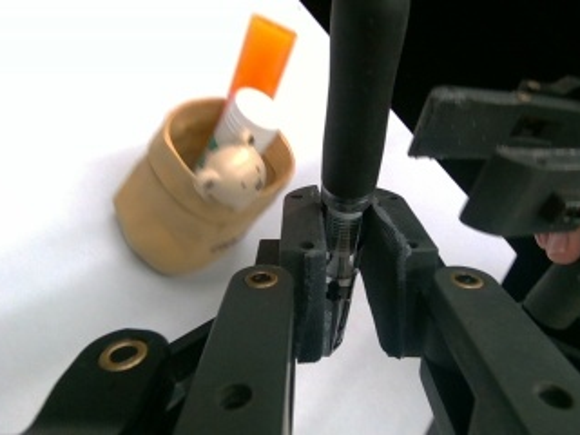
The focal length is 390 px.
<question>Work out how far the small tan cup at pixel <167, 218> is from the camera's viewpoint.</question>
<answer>Roughly 202 millimetres.</answer>
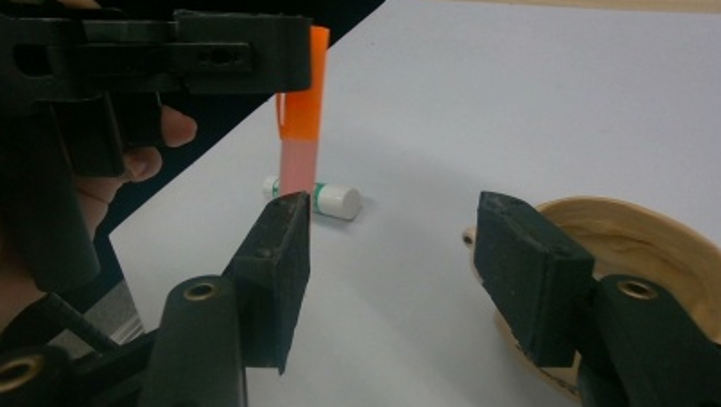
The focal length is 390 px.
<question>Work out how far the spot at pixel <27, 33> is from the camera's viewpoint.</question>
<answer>Roughly 92 millimetres.</answer>
